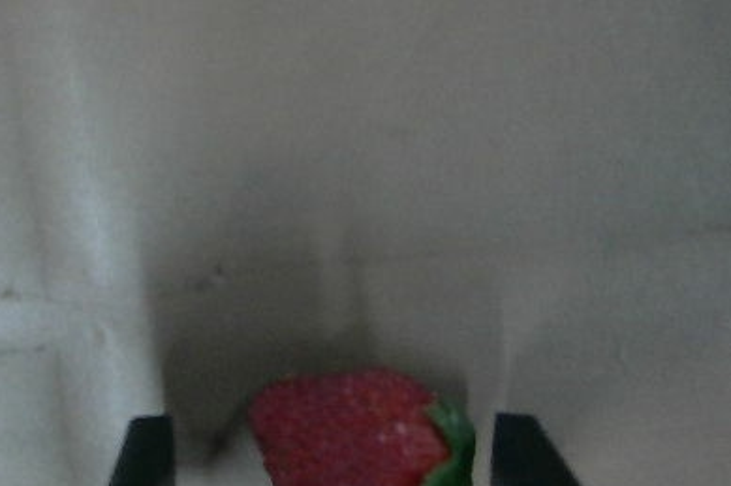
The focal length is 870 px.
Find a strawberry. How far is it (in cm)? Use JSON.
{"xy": [369, 456], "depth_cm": 13.9}
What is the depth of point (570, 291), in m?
0.15
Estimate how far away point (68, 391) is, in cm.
15.7
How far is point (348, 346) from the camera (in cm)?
15.6
